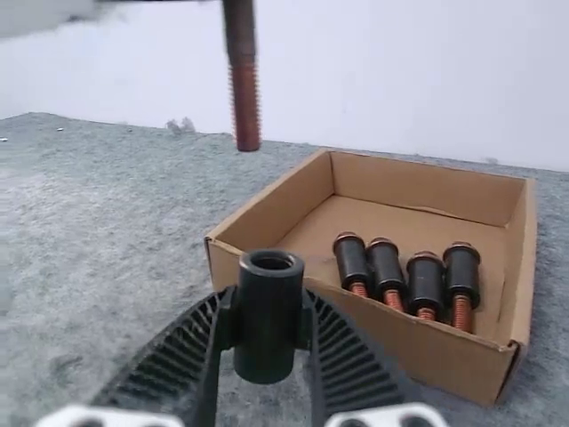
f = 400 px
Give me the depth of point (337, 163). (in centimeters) 32.1 centimeters.
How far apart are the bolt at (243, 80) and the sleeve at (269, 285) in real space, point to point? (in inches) 2.3 inches.
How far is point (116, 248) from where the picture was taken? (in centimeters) 28.8 centimeters.
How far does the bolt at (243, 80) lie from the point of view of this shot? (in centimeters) 11.6 centimeters.
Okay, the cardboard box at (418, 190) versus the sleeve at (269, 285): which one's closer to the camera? The sleeve.
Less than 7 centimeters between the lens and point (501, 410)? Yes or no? No.
